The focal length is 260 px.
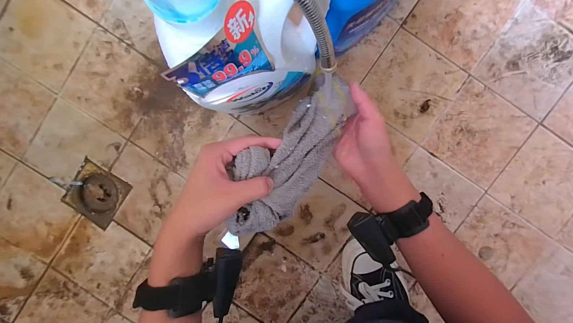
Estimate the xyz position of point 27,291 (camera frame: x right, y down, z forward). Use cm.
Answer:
(-50.7, 25.4, 50.1)

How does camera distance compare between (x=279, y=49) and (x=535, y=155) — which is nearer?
(x=279, y=49)

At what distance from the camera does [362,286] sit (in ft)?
1.390

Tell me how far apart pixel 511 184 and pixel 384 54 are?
32.6 cm

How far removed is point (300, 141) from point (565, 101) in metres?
0.497

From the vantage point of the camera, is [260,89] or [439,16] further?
[439,16]

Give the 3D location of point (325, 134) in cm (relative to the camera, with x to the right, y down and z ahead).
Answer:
(4.8, -3.4, 31.9)

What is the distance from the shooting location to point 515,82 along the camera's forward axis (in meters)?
0.449

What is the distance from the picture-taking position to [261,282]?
0.496m

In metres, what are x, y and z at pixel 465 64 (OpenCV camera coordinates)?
(0.314, -0.169, 0.448)

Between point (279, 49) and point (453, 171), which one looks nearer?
point (279, 49)

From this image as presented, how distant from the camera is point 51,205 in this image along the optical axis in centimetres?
49.1

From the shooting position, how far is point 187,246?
25.3cm

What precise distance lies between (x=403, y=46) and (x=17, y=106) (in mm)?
708

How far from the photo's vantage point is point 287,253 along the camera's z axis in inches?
19.40

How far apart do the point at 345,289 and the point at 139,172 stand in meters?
0.439

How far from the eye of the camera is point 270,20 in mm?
210

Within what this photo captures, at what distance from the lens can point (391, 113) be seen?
460mm

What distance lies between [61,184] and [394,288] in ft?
2.103

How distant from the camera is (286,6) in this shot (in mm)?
213

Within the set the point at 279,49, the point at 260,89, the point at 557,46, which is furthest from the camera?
the point at 557,46

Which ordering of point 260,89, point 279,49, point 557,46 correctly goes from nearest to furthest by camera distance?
1. point 279,49
2. point 260,89
3. point 557,46

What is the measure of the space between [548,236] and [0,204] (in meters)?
1.026
